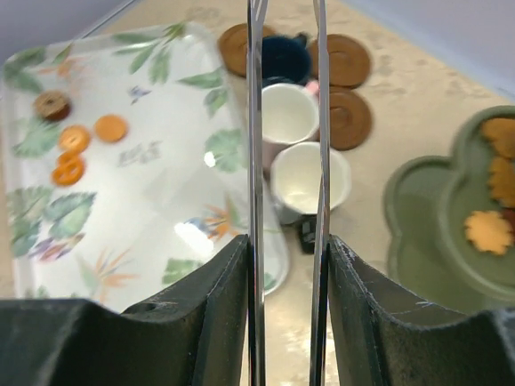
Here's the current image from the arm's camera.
- If the robot picked up the pinkish-white cup at pixel x=291, y=124, would it need to carry it left or right to reach the leaf-patterned tray at pixel x=156, y=204?
= left
- If the robot picked up the round orange biscuit at pixel x=111, y=128, which horizontal direction would it need to carry it to reach the pinkish-white cup at pixel x=291, y=124?
= right
- As the image shows it, is the brown biscuit at pixel x=52, y=106 left or right of the cream cup at pixel x=295, y=169?
= left
- Hey, in this wrist-cam shot, is the leaf-patterned tray at pixel x=156, y=204 down or up from the pinkish-white cup at pixel x=291, y=124?
= down
- For grasp planning: is the width of the brown biscuit at pixel x=52, y=106 less than 20 mm?
= no
- The brown biscuit at pixel x=52, y=106 stays where it is. Does the cream cup at pixel x=295, y=169 need to move up or down in the image to get there?
= up
